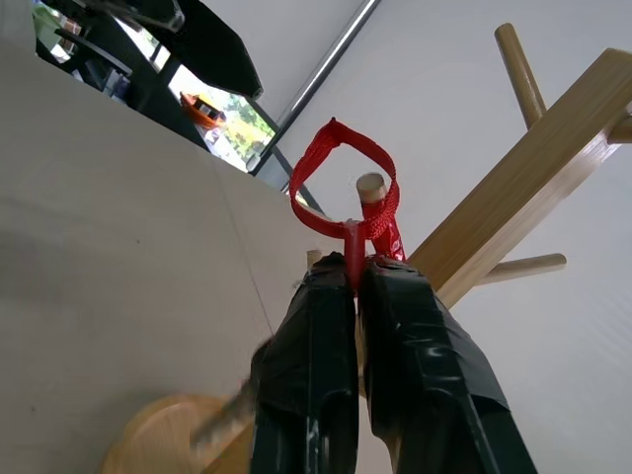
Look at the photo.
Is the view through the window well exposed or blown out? Partly blown out, very bright
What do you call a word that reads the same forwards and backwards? A palindrome
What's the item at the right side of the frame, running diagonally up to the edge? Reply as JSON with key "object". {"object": "wooden stand with pegs"}
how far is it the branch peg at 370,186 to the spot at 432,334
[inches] 1.9
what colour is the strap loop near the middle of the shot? The strap loop is red.
